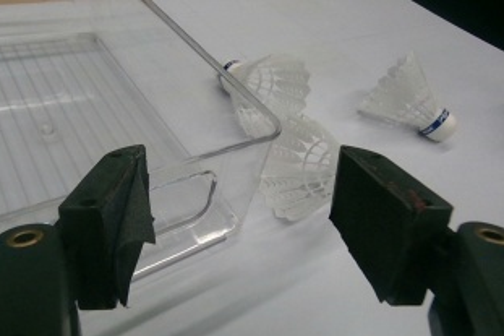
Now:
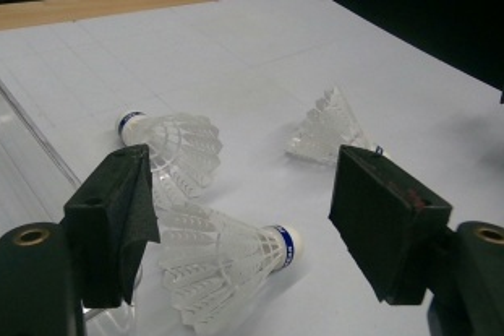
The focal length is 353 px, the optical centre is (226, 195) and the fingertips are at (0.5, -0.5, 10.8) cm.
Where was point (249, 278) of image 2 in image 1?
[328, 193]
